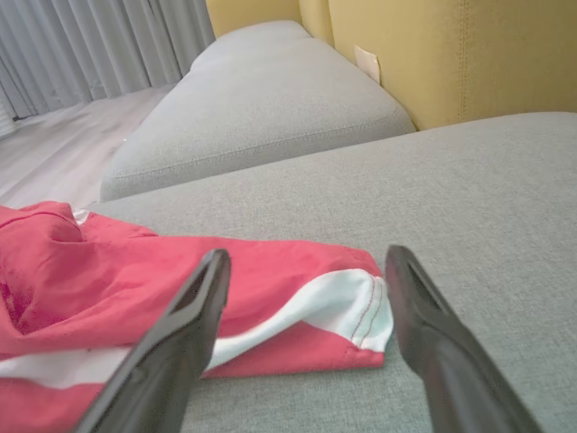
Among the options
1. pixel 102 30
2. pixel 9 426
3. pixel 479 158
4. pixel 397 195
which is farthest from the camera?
pixel 102 30

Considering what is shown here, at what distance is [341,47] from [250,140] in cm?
90.0

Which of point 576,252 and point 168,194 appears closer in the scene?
point 576,252

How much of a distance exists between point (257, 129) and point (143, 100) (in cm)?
286.4

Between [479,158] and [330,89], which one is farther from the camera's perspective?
[330,89]

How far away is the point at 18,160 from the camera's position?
7.703 ft

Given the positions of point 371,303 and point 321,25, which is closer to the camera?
point 371,303

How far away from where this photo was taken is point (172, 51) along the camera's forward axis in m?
3.59

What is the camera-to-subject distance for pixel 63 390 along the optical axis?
0.18 metres

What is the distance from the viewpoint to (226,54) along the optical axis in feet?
4.79

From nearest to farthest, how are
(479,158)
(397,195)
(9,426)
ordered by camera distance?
(9,426), (397,195), (479,158)

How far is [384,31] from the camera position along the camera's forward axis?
79.3cm

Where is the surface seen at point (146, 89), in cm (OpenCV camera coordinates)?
(-131.2, -118.2, 365.8)

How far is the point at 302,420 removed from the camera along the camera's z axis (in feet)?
0.55

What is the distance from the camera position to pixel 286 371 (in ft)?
0.61

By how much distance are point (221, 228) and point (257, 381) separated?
15.1cm

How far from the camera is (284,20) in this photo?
8.243 ft

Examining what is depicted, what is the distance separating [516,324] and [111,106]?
3.60 metres

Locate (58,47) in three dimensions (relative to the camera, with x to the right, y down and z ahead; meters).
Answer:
(-2.034, -1.495, 3.482)

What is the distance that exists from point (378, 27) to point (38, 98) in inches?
152.48

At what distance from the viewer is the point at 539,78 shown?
20.83 inches

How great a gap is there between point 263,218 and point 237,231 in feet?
0.08

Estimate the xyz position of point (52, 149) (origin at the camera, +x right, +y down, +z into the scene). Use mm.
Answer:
(-1448, -410, 2409)
